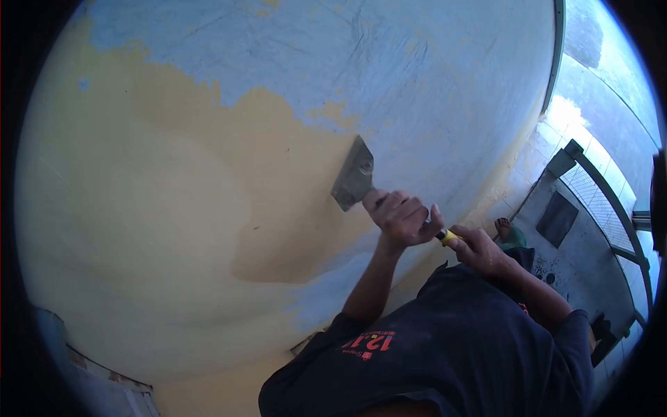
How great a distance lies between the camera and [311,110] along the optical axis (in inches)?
8.02

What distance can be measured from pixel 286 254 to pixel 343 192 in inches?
6.77

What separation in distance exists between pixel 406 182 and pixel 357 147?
0.675ft

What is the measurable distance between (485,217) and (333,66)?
6.850 feet

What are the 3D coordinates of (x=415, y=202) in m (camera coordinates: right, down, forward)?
(0.101, -0.001, 0.280)

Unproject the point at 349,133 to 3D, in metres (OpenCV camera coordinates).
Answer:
(0.009, -0.086, 0.256)

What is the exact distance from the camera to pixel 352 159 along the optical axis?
11.15 inches

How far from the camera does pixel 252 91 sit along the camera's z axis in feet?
0.502

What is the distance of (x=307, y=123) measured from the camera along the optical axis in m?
0.213

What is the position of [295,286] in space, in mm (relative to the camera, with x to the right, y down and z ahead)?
(-131, 237, 565)

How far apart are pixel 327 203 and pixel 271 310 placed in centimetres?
52.3

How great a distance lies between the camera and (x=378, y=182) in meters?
0.378

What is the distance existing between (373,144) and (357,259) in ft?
1.368

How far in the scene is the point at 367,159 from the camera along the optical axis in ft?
0.911

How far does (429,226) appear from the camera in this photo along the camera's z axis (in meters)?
0.279

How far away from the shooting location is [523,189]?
1.454 meters

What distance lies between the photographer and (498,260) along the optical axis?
11.18 inches

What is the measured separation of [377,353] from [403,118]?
32.6 cm
